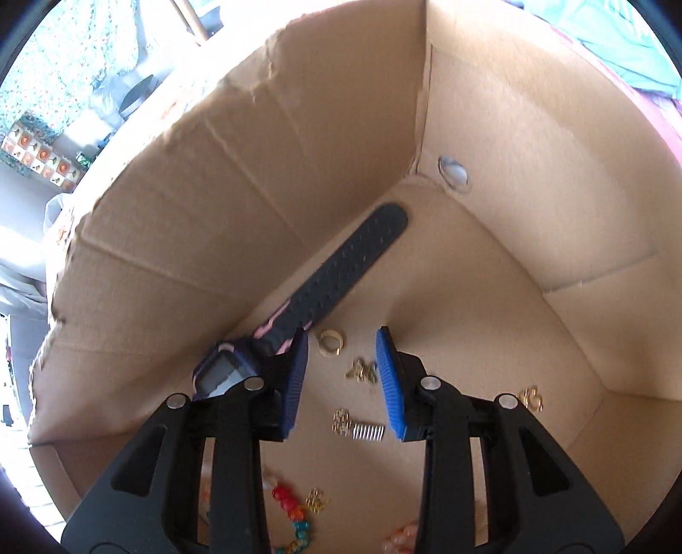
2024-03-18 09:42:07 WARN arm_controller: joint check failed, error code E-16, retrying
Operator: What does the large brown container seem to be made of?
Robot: Cardboard
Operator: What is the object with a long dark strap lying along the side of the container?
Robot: A wristwatch
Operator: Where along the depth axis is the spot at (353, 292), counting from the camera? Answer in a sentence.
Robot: The camera sees the spot at (353, 292) at a depth of 0.147 meters.
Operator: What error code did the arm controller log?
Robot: The arm controller logged error code E-16.
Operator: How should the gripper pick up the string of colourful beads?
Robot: Grip it gently and lift slowly so the string doesn't snap.
